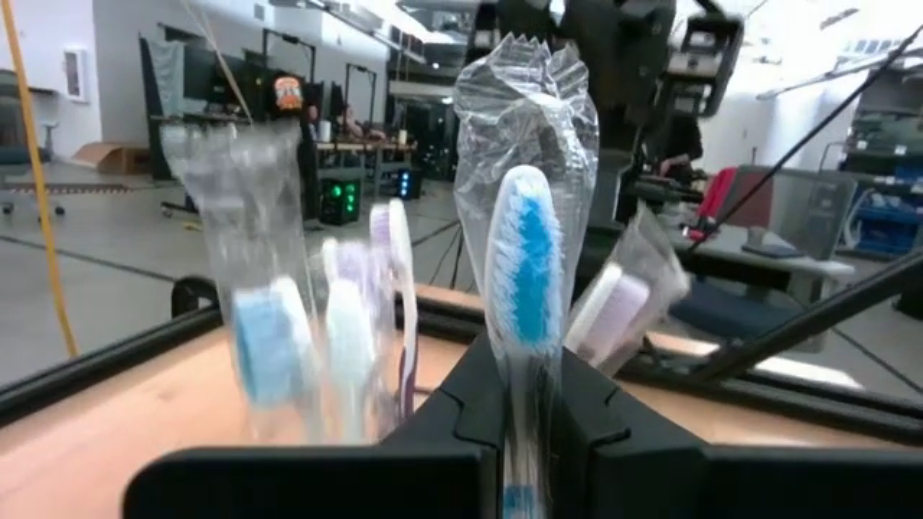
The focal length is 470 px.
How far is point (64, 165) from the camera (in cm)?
503.3
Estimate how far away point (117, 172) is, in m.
5.223
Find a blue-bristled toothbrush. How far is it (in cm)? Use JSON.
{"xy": [524, 273], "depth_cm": 8.5}
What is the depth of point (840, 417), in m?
0.450
